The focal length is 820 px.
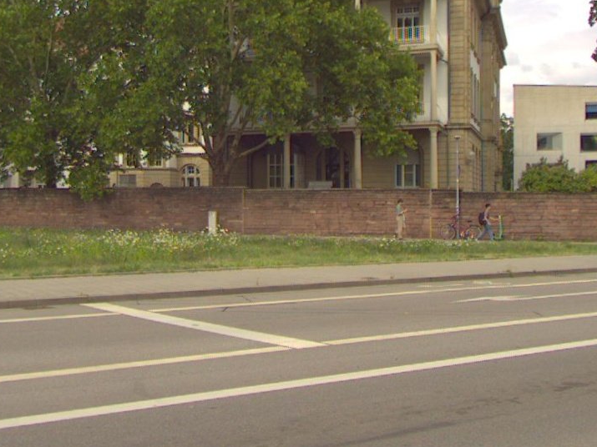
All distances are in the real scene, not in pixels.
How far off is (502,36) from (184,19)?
4497 cm

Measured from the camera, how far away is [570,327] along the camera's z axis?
36.9 ft

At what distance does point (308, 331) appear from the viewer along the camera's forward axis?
34.6 ft

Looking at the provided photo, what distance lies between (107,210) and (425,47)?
20744mm

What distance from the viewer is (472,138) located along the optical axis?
58074mm

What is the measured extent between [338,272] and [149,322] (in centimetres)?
831

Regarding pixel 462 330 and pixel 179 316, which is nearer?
pixel 462 330

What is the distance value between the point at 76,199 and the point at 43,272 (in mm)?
29552

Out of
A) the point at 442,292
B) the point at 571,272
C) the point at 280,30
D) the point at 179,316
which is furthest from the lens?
the point at 280,30

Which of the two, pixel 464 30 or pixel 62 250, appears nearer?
pixel 62 250

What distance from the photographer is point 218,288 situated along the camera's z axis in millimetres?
16126

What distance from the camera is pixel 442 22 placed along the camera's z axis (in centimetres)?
5201

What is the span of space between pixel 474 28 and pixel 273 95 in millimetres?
28459

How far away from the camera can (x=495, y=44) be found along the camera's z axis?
76.0 meters

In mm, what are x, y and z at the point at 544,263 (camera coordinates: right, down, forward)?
(6548, 1003, 23444)

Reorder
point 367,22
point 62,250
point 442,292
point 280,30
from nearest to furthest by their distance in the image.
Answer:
point 442,292 < point 62,250 < point 280,30 < point 367,22

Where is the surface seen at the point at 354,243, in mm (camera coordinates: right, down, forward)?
(1788, 619, 28147)

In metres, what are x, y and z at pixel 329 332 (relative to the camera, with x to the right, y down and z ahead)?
(0.35, 1.31, 10.46)

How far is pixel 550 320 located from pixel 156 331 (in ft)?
17.7

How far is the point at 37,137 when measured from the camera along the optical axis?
42.6 metres

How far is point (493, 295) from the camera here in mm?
15340

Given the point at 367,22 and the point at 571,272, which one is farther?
the point at 367,22

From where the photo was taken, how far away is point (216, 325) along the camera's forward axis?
35.7 ft
